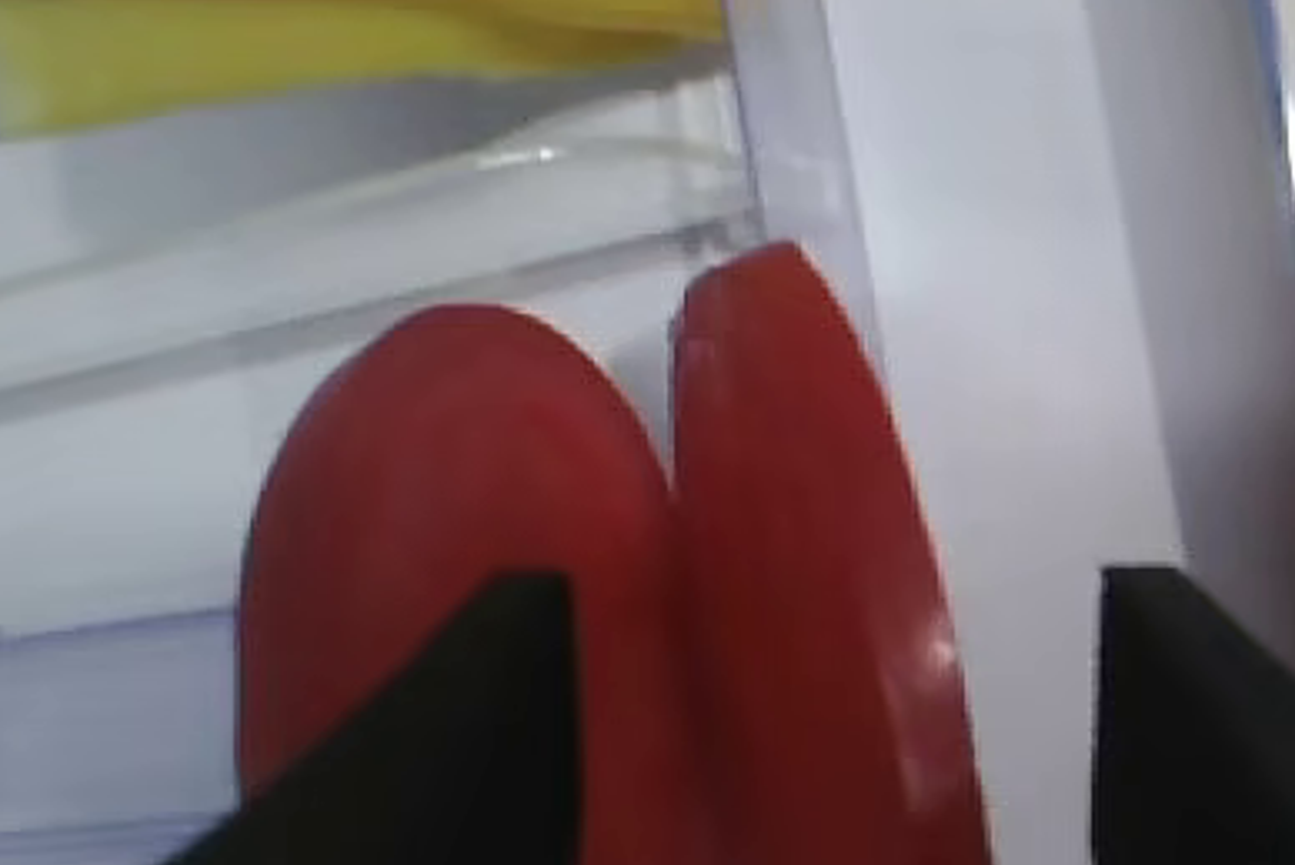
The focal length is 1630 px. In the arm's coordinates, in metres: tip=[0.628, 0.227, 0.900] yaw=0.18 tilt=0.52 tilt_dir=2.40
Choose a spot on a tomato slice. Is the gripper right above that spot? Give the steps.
Tomato slice: at (468, 452)
Where the gripper would land: (861, 671)
Error right in the picture: about -0.046 m
Error up in the picture: about 0.015 m
Picture right, in the arm's axes = (cos(yaw), sin(yaw)) = (cos(0.18), sin(0.18)) = (0.984, 0.179)
Picture up, in the arm's axes = (-sin(yaw), cos(yaw)) = (-0.179, 0.984)
Move = error right * picture right + error up * picture up = -0.046 * (0.984, 0.179) + 0.015 * (-0.179, 0.984) = (-0.048, 0.007) m
Goal = tip + move = (0.628, 0.227) + (-0.048, 0.007) = (0.580, 0.234) m
Distance to move = sqrt((-0.048)^2 + 0.007^2) = 0.049 m
Lined up (within 0.02 m)? 0.049 >= 0.02, so no
